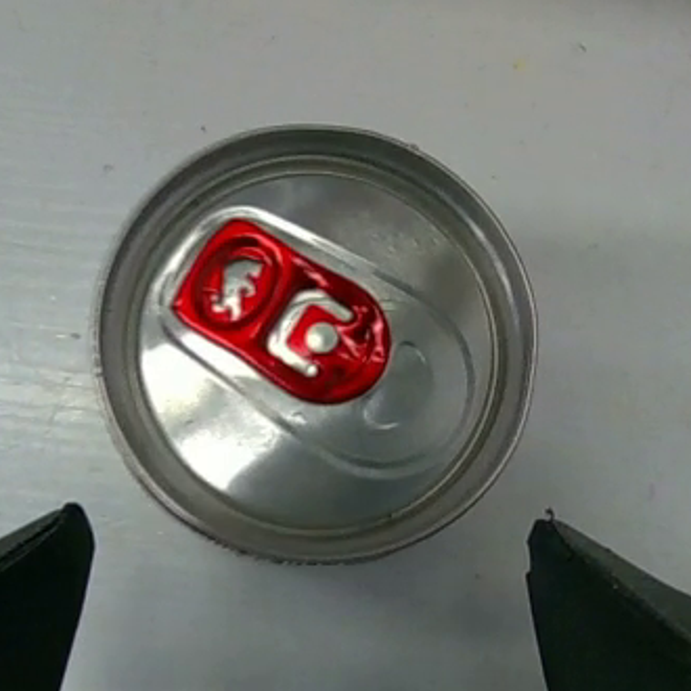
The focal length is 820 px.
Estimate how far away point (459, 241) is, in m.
0.101
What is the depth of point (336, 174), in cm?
9.9
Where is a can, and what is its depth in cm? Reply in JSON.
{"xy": [315, 327], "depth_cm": 9.5}
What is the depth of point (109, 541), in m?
0.218
